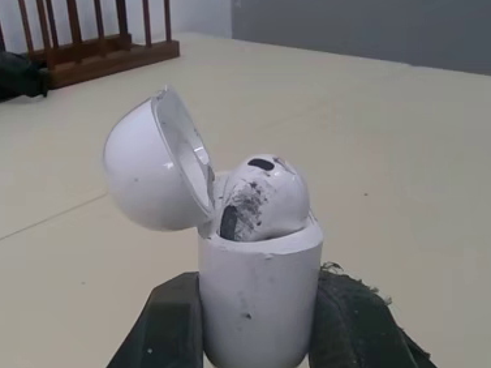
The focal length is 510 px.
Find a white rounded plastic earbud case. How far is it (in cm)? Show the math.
Location: (258, 270)
Edges: (153, 97), (305, 352)
Size in pixels = sqrt((305 - 153)**2 + (352 - 97)**2) = 297 px
Actual size ~ 4.8 cm
Depth = focal length * actual size / size in pixels = 510 * 4.8 / 297 = 8.2 cm
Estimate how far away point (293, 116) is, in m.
0.446
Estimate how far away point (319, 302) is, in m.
0.082
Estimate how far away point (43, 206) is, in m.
0.320
